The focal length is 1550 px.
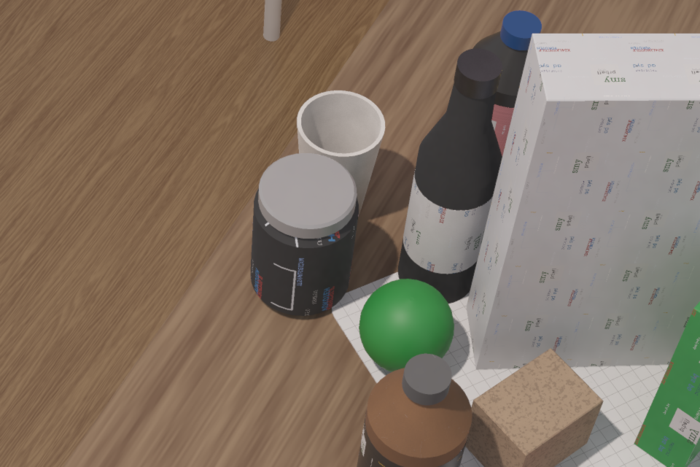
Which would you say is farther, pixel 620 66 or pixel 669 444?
pixel 669 444

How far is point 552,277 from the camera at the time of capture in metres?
1.061

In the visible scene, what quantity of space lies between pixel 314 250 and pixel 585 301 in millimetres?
194

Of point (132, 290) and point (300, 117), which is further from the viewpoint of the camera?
point (132, 290)

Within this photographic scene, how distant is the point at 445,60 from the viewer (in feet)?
4.406

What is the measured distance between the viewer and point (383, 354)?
1.100 m

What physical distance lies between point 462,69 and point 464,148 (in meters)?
0.064

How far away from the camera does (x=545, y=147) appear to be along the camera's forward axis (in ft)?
3.118

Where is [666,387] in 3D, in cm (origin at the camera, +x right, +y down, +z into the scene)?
(21.5, 10.5, 105.2)

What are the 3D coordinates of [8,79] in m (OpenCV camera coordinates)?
(-0.562, -0.254, 2.543)

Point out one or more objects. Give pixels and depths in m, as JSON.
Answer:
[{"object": "box", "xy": [533, 416], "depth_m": 1.056}, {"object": "jar", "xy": [303, 234], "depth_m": 1.084}]

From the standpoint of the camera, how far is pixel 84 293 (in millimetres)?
2293

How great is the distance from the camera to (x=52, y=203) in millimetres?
2391

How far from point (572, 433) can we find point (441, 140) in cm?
22.3

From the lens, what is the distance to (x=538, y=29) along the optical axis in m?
1.174

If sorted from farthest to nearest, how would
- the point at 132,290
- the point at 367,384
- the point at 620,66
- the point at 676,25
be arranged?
the point at 132,290, the point at 676,25, the point at 367,384, the point at 620,66

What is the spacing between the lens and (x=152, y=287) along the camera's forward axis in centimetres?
230.9

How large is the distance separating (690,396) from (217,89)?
1629 millimetres
